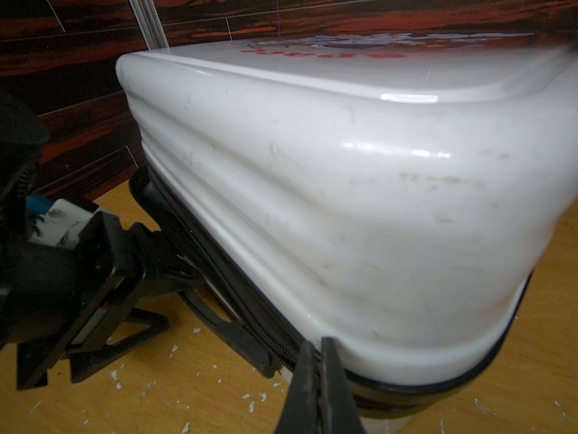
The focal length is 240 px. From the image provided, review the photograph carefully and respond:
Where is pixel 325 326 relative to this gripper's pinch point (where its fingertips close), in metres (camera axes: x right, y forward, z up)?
(0.007, 0.002, 0.009)

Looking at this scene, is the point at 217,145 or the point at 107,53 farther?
the point at 107,53

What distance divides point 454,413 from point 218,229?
9.36 inches

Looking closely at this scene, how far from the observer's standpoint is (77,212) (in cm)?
17.9

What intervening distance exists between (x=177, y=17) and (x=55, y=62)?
0.957 ft

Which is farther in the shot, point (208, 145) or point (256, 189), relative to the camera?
point (208, 145)

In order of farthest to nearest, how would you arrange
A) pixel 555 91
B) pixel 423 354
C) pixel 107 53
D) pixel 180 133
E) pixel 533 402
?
pixel 107 53 > pixel 533 402 > pixel 180 133 > pixel 423 354 > pixel 555 91

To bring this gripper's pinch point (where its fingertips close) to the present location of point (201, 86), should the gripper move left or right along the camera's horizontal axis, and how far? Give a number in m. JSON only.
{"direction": "left", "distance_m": 0.047}

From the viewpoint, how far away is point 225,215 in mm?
131

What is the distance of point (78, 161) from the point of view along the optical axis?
577 millimetres

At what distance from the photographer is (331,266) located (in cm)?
8.2

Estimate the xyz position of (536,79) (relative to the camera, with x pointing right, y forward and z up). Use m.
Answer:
(0.069, 0.062, 0.036)

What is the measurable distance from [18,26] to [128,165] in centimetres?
28.2

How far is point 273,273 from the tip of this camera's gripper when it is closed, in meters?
0.034

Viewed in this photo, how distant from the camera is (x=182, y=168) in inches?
6.43

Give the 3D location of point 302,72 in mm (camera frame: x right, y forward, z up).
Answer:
(5, 91, 51)

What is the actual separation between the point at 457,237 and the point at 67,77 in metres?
0.748

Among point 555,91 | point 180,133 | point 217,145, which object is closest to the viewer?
point 555,91

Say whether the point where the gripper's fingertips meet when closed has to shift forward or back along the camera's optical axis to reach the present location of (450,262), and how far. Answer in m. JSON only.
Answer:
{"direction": "back", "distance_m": 0.032}

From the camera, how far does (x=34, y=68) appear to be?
49.9 cm

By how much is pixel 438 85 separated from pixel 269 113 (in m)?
0.051

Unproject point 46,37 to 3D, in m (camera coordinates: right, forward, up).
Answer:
(-0.469, 0.507, 0.325)

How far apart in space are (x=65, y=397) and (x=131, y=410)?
76 millimetres

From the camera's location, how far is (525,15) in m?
0.367

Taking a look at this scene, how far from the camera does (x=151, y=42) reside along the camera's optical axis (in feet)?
2.197

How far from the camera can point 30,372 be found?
6.77 inches

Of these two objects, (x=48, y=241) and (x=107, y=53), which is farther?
(x=107, y=53)
